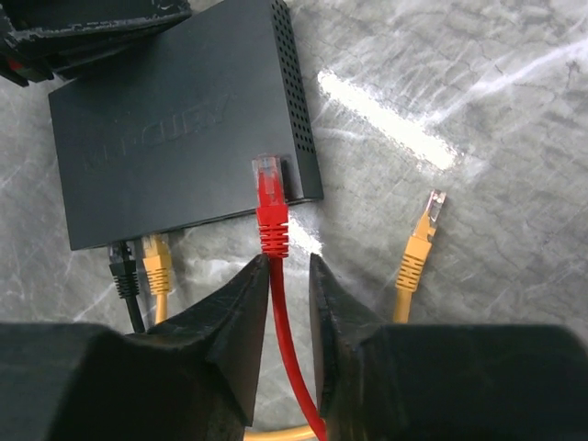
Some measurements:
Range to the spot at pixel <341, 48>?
6.7 inches
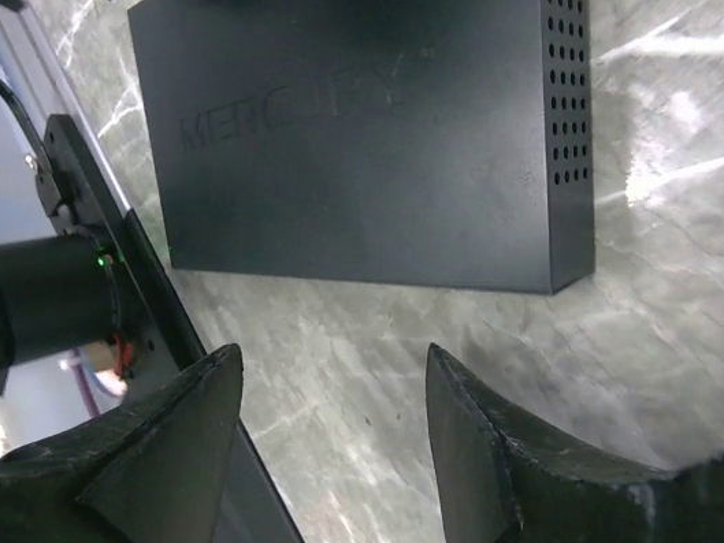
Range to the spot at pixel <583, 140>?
4.7 inches
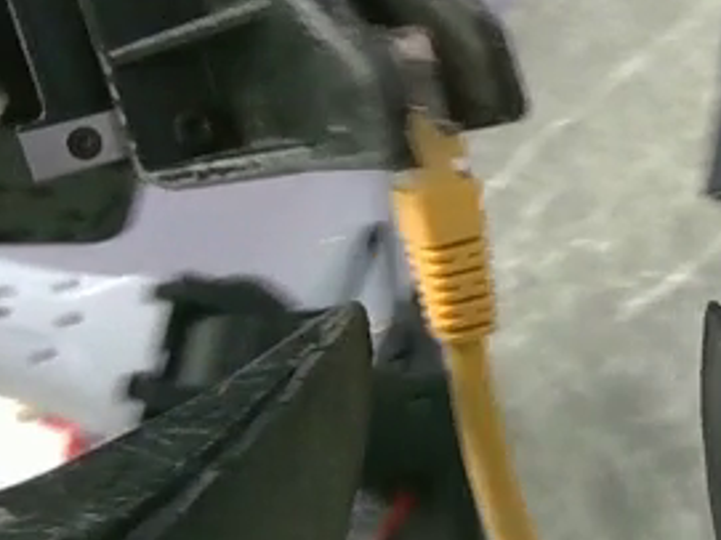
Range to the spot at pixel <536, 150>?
21.9 inches
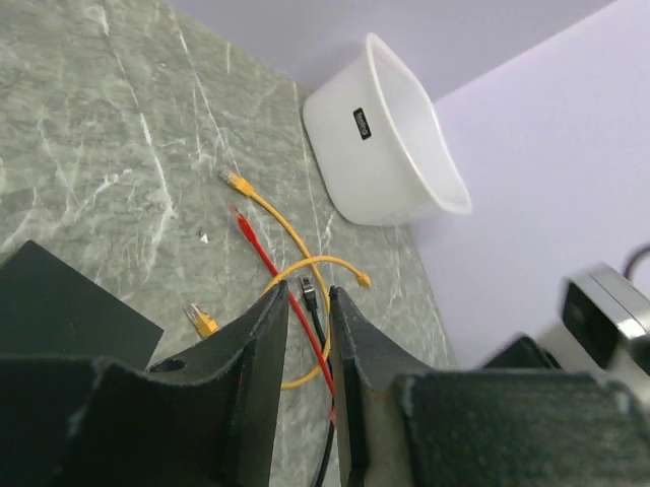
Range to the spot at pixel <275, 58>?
23.8 inches
